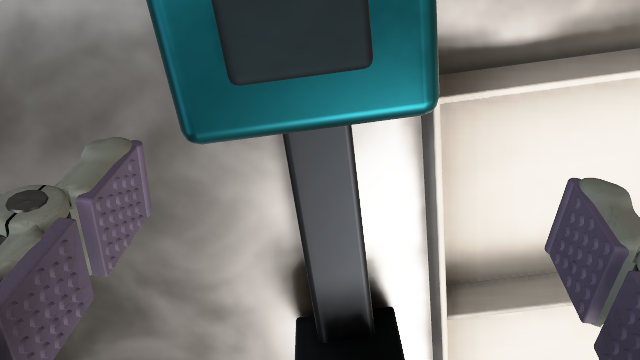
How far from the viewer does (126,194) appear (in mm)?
129

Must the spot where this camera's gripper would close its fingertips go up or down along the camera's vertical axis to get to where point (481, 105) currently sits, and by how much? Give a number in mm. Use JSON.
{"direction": "up", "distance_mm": 35}

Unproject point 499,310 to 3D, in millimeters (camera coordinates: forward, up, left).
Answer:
(250, -61, -84)

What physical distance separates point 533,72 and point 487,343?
15.3 centimetres

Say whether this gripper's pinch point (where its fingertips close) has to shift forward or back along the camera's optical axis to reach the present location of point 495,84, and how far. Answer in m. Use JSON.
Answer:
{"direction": "forward", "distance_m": 0.064}

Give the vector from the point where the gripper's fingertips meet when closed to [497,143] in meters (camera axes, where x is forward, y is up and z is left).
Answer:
(0.096, 0.020, -0.071)

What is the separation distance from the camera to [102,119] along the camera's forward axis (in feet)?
0.756

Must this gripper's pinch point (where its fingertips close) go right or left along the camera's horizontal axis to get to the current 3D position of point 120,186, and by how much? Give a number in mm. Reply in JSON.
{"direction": "left", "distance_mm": 54}

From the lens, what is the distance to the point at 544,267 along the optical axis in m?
0.267

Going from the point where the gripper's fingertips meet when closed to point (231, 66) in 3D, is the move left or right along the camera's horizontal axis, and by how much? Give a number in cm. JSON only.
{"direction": "left", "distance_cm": 3.1}

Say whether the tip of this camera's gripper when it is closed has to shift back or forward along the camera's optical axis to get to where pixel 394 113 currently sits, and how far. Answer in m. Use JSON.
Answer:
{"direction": "forward", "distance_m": 0.019}

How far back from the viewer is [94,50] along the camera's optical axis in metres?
0.217

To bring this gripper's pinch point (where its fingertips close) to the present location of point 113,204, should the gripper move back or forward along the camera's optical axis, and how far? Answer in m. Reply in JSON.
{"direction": "back", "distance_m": 0.018}

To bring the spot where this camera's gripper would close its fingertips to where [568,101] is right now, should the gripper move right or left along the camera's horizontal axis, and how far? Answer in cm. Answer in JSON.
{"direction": "right", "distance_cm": 9.9}

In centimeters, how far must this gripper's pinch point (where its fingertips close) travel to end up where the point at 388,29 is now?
4.7

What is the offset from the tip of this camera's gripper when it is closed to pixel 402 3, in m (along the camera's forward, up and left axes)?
(0.004, 0.051, -0.015)

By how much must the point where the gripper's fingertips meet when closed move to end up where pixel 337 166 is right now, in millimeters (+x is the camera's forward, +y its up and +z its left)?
(79, 9, 0)

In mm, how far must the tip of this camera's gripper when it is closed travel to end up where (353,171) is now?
81

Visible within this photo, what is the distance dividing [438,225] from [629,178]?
0.317ft
